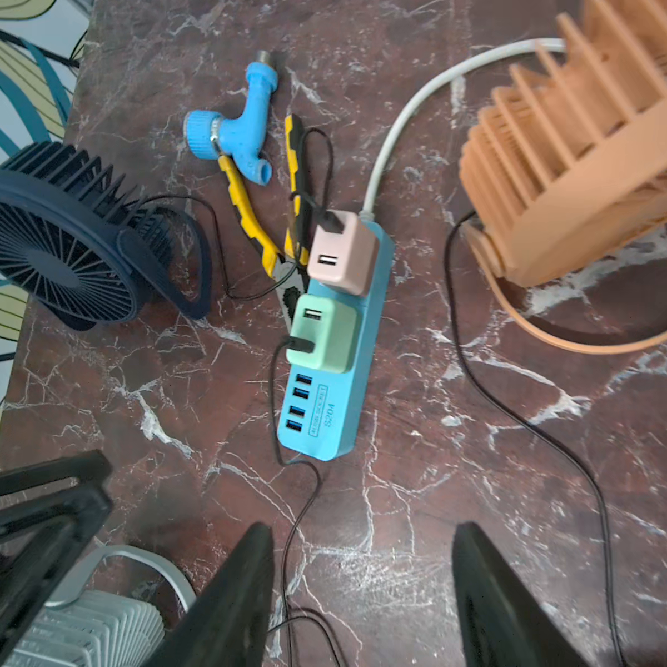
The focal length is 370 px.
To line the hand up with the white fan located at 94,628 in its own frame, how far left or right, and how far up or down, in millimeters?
left by 176 mm, then down by 184 mm
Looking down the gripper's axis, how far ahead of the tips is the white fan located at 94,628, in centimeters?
about 7.3 cm
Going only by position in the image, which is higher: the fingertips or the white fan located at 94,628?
the fingertips
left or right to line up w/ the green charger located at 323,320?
left
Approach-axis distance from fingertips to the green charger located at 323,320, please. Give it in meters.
about 0.133 m
